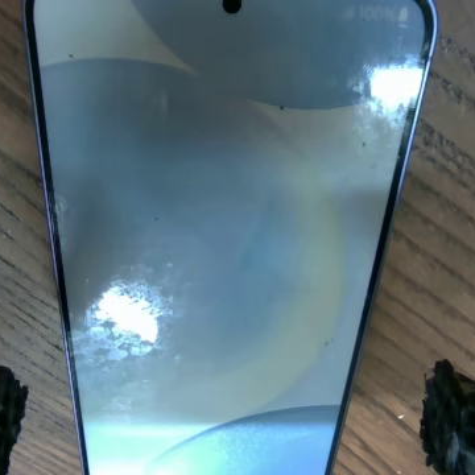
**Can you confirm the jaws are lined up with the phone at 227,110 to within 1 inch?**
no

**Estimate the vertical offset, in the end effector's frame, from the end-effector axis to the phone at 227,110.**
up by 5.6 cm

